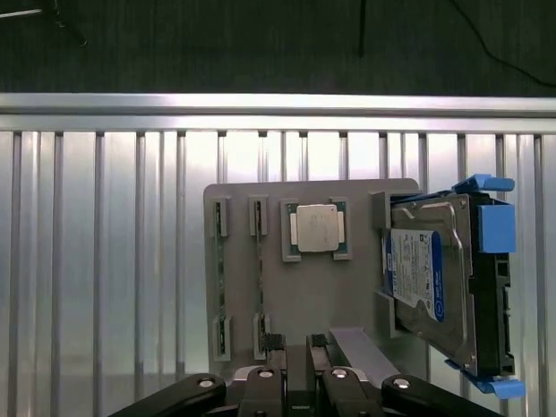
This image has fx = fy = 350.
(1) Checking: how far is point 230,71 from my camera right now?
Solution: That's 121.1 cm.
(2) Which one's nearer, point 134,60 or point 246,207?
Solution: Point 246,207, it seems.
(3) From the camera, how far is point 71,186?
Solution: It's about 34.0 cm away.
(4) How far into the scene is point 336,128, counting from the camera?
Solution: Maybe 35.1 cm.
